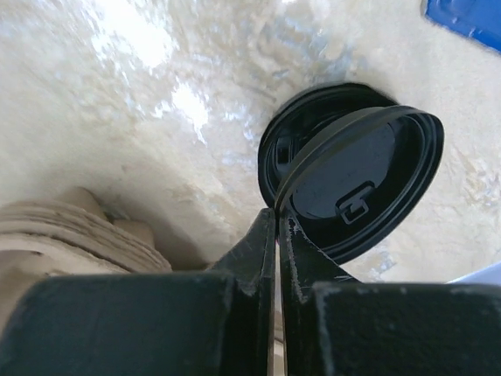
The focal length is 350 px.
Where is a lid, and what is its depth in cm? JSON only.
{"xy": [349, 158], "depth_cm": 16.6}
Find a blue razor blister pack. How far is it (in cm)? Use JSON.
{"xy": [497, 3], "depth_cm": 17.6}
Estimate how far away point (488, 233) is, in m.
0.273
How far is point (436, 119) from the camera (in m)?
0.167
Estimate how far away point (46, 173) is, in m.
0.210
